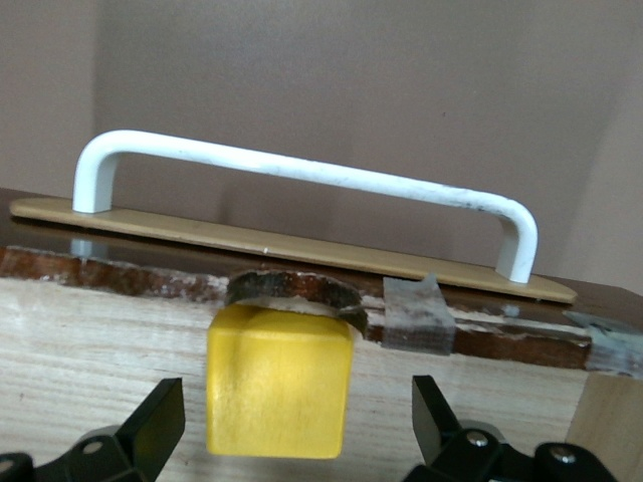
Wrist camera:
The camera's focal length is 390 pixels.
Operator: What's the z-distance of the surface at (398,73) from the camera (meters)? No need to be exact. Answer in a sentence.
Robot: From the look of it, the surface at (398,73) is 0.26 m from the camera.
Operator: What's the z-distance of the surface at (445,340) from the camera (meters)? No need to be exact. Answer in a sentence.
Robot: From the look of it, the surface at (445,340) is 0.11 m from the camera.
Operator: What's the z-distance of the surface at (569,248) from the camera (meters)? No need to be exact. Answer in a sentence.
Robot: From the look of it, the surface at (569,248) is 0.29 m from the camera.
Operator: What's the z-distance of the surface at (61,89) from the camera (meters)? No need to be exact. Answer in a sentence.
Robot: From the look of it, the surface at (61,89) is 0.25 m from the camera.
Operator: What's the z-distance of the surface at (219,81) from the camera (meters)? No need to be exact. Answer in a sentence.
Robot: From the look of it, the surface at (219,81) is 0.25 m from the camera.
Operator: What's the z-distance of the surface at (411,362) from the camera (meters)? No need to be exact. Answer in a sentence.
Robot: From the look of it, the surface at (411,362) is 0.18 m from the camera.
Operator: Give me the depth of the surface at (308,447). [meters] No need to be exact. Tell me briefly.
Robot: The surface at (308,447) sits 0.13 m from the camera.
